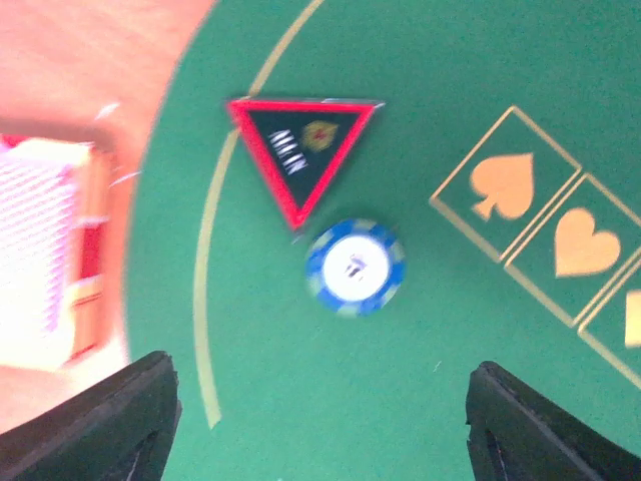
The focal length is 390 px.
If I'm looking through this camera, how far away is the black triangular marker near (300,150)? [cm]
16.6 centimetres
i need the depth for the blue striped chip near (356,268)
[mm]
168 millimetres
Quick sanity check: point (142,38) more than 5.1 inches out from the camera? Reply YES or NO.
YES
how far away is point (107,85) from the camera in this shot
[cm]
17.8 centimetres
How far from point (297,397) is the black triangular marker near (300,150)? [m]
0.111 metres
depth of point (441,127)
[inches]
6.9 inches
